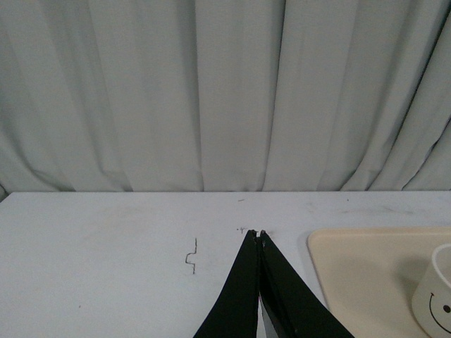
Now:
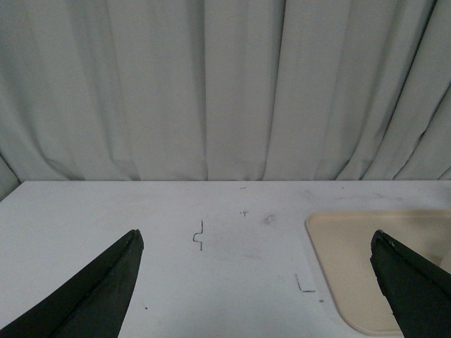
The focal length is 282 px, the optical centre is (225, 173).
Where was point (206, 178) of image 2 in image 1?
[202, 189]
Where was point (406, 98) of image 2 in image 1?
[419, 106]
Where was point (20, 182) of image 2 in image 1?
[7, 193]
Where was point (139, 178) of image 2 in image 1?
[132, 189]
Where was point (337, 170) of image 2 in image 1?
[342, 181]
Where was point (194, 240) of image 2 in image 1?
[187, 261]
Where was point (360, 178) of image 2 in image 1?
[367, 189]
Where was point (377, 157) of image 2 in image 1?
[385, 167]
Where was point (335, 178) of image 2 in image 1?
[340, 189]
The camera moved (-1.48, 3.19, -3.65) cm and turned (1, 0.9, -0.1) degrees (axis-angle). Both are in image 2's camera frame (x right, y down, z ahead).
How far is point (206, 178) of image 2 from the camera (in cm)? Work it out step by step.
Same point in image 1: (202, 189)
Lens distortion: small
Without the rotation = (202, 189) rotated by (-1, -0.9, 0.1) degrees = (197, 194)
Disparity in y = 194 - 178 = 16 px
Pixels from centre = 194 - 173 = 21 px
Depth = (focal length * move down - pixels from centre * move ahead) / disparity = (282 * 3.19 - 21 * (-3.65)) / 16 = (899.58 - (-76.65)) / 16 = 976.23 / 16 = 61.0 cm
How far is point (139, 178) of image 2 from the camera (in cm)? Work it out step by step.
Same point in image 1: (132, 189)
Lens distortion: small
Without the rotation = (132, 189) rotated by (-1, -0.9, 0.1) degrees = (127, 194)
Disparity in y = 194 - 178 = 16 px
Pixels from centre = 194 - 173 = 21 px
Depth = (focal length * move down - pixels from centre * move ahead) / disparity = (282 * 3.19 - 21 * (-3.65)) / 16 = (899.58 - (-76.65)) / 16 = 976.23 / 16 = 61.0 cm
